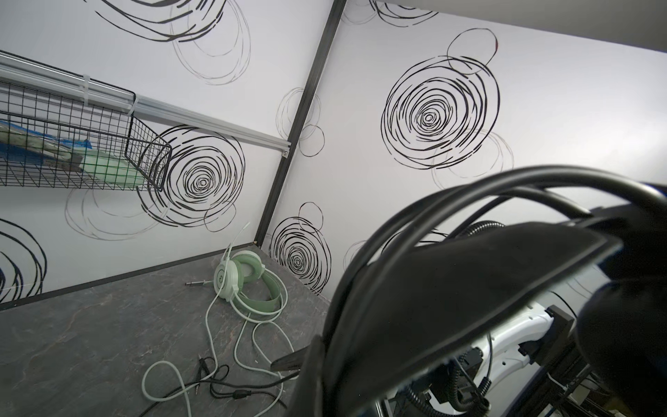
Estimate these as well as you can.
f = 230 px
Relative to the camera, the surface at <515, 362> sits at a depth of 416 mm.
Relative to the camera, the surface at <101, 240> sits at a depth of 566 mm.
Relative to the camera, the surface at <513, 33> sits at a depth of 607 mm.
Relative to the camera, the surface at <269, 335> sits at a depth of 629 mm.
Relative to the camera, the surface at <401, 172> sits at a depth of 759 mm.
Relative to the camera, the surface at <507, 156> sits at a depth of 625 mm.
